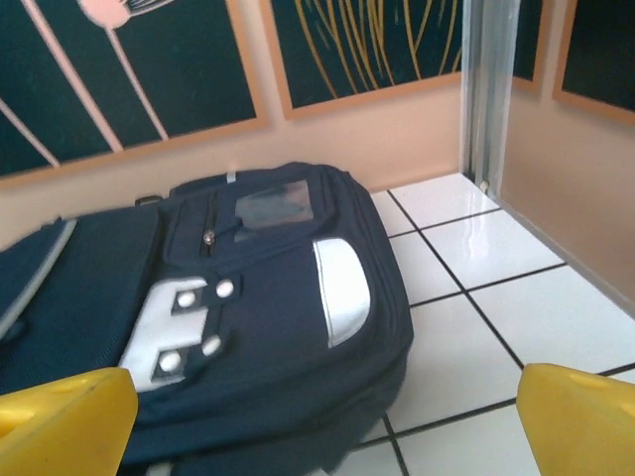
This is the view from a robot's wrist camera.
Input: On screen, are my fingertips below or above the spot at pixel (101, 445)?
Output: above
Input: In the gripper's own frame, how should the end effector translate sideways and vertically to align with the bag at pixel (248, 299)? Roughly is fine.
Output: 5 cm left, 10 cm down
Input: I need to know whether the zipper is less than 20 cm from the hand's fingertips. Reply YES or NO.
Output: NO
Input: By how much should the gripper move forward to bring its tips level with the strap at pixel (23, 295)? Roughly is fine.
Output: approx. 21 cm
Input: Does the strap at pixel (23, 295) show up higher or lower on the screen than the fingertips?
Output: higher
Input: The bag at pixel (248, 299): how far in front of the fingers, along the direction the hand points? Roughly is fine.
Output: approx. 18 cm
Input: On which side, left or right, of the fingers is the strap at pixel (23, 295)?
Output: left
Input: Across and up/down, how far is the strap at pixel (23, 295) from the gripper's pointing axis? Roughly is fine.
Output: 26 cm left, 12 cm down
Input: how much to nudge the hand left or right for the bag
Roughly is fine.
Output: 5 cm left
